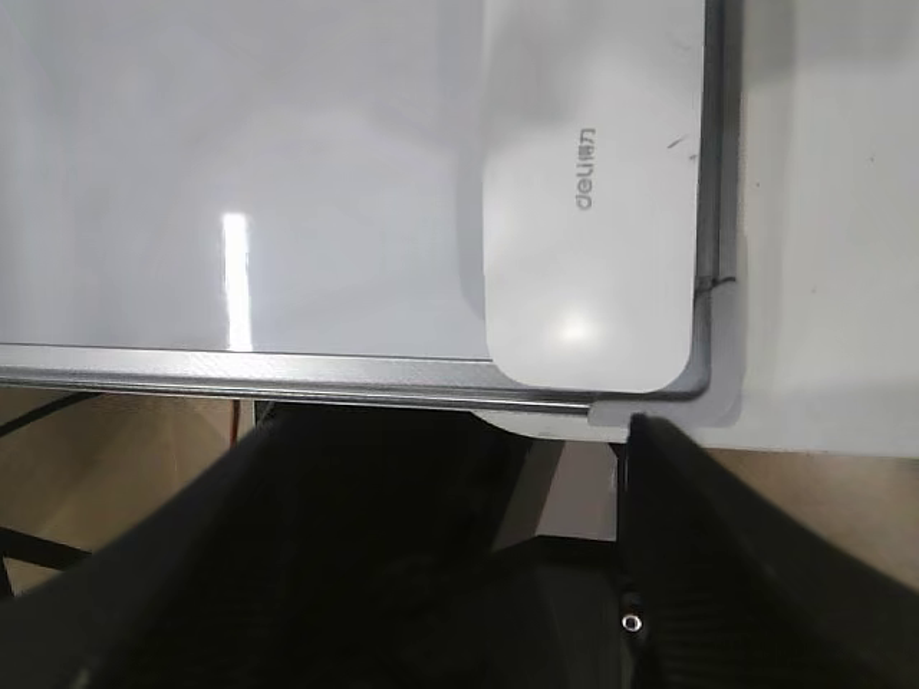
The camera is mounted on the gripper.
Would the board at pixel (217, 172) get closer to the centre if the camera's view shifted right?

no

Trimming one side off the image so that the board at pixel (217, 172) stays in, which side goes, the right or left?

right

